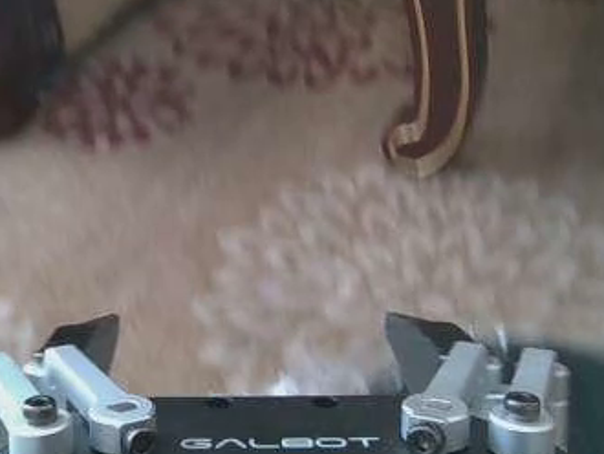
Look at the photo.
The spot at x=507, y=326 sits 0.701 meters from the camera.
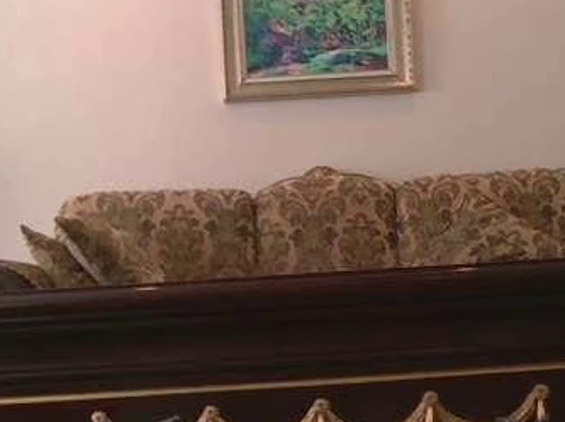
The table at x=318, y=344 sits 0.596 meters from the camera.
